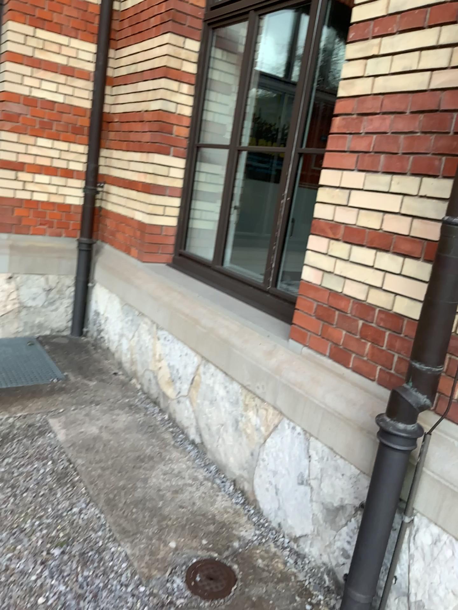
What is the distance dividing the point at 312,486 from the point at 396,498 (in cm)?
47

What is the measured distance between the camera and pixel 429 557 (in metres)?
1.65

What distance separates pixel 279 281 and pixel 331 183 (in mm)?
859

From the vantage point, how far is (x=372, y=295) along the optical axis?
6.50 feet

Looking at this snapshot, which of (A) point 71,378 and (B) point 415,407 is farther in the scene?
(A) point 71,378

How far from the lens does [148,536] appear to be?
6.98 ft

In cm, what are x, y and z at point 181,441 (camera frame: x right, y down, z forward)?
(-27, 82, 293)

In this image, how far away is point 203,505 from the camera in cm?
238

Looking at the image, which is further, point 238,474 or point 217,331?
point 217,331

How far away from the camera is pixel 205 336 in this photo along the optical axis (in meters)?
2.87

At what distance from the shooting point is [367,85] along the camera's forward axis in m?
2.00

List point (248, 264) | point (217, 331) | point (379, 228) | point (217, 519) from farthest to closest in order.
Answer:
point (248, 264) → point (217, 331) → point (217, 519) → point (379, 228)

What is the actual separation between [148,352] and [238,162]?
4.66 ft

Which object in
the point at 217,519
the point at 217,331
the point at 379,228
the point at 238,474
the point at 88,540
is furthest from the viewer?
the point at 217,331

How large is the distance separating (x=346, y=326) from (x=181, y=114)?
217 centimetres

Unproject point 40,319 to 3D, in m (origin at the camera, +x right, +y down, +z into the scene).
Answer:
(-1.58, 0.18, 4.28)

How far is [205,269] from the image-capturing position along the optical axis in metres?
3.51

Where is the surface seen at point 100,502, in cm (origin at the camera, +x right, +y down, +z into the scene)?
(-58, 93, 230)

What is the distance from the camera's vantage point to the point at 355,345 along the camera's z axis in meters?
2.06

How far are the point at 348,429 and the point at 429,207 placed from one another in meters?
0.88

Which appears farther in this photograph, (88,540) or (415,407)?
(88,540)

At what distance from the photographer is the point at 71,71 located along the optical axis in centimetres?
399

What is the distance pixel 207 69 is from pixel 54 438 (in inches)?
106
